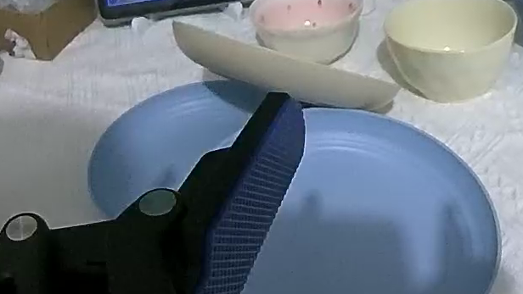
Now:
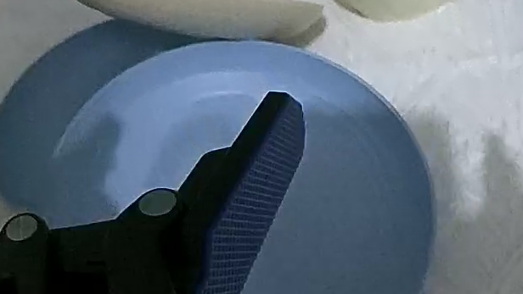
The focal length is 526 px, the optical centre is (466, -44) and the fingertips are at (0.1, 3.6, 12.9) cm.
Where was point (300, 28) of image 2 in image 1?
[383, 102]
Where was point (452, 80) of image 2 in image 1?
[499, 149]
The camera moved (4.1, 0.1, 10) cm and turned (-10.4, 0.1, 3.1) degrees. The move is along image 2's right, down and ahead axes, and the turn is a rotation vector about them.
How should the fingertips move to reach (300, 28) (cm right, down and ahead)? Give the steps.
Same point in image 1: (383, 102)
Lens distortion: small
Without the rotation = (383, 102) rotated by (10.4, -0.1, -3.1) degrees = (390, 7)
Shift in x = 390 − 300 = 90 px
Pixels from centre = 390 − 466 = -76 px
Depth = (focal length × move right − pixels from centre × move ahead) / shift = (526 × 4.1 − (-76) × 10) / 90 = (2156.6 − (-760)) / 90 = 2916.6 / 90 = 32.4 cm
Right of the camera ≈ -10.7 cm
Down from the camera ≈ 4.6 cm
Offset = (right, down, depth) − fingertips = (-10.7, 4.6, 32.4) − (0.1, 3.6, 12.9) = (-10.8, 1.0, 19.5) cm
Between the fingers? no
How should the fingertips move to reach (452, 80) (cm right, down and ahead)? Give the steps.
Same point in image 1: (499, 149)
Lens distortion: too large to triangulate
Estimated depth ≈ 31.6 cm
Right of the camera ≈ -0.9 cm
Down from the camera ≈ 7.6 cm
Offset = (right, down, depth) − fingertips = (-0.9, 7.6, 31.6) − (0.1, 3.6, 12.9) = (-1.0, 4.0, 18.7) cm
Between the fingers? no
